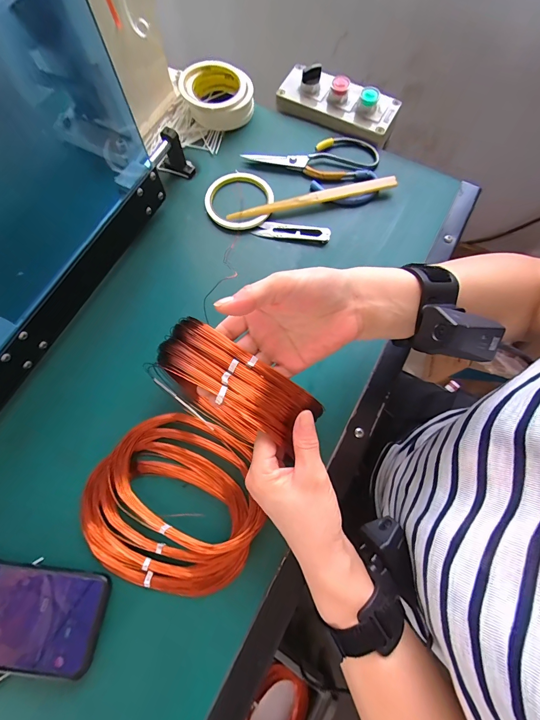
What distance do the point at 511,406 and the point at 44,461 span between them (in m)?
0.483

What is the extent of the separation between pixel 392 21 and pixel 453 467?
0.957 m

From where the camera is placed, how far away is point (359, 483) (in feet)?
1.896

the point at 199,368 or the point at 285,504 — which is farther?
the point at 199,368

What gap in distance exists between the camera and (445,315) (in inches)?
8.73

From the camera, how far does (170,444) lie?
0.343 metres

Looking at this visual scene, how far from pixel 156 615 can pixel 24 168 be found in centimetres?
53.4

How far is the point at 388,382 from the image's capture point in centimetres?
53.6

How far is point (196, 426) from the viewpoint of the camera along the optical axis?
345 mm

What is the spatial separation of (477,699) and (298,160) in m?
0.557

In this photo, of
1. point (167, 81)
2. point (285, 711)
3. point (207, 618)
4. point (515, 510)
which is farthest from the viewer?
point (285, 711)

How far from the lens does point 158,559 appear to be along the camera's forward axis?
11.88 inches

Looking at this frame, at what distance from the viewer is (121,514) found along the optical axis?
1.014 ft

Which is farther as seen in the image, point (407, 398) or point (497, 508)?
point (407, 398)

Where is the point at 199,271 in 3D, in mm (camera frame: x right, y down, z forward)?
(-97, -122, 440)

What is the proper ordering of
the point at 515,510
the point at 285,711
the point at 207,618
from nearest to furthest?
the point at 515,510, the point at 207,618, the point at 285,711

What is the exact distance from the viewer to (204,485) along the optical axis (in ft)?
1.084

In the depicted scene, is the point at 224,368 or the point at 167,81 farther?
the point at 167,81

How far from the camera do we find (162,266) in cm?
45.1

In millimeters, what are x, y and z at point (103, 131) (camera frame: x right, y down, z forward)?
(-232, -319, 446)

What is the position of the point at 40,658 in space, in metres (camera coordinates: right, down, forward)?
(-0.199, 0.259, 0.278)

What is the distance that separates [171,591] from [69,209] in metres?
0.456

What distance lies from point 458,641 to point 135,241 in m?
0.529
